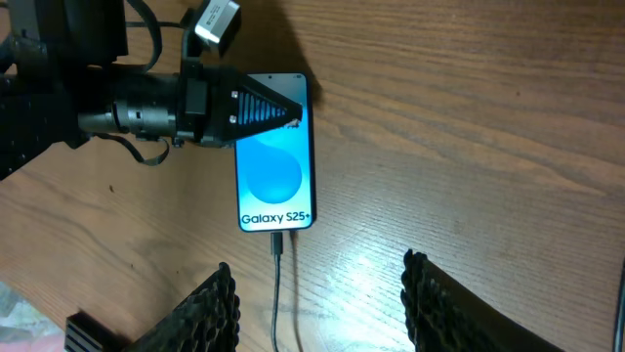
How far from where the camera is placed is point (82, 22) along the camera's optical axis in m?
0.228

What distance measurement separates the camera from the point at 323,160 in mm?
318

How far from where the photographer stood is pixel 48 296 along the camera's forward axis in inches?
22.93

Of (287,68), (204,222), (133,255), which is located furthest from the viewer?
(133,255)

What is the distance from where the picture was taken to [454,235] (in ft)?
0.886

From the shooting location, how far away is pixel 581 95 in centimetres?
22.6

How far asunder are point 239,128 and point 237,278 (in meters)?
0.199

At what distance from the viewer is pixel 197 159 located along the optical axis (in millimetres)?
394

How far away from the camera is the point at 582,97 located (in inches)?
8.90

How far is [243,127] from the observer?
0.270 m

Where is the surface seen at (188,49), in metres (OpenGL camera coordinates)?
(-0.105, 0.109, -0.275)

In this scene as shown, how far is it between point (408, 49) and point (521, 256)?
0.194 meters

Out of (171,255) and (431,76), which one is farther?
(171,255)

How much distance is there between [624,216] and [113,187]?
0.574 meters

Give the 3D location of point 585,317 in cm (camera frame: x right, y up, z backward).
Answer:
(20.6, -10.6, -23.4)

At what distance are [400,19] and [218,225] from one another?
0.297 meters

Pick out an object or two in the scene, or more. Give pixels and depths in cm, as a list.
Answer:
- phone [276, 167]: 30.5 cm

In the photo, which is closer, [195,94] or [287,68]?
[195,94]
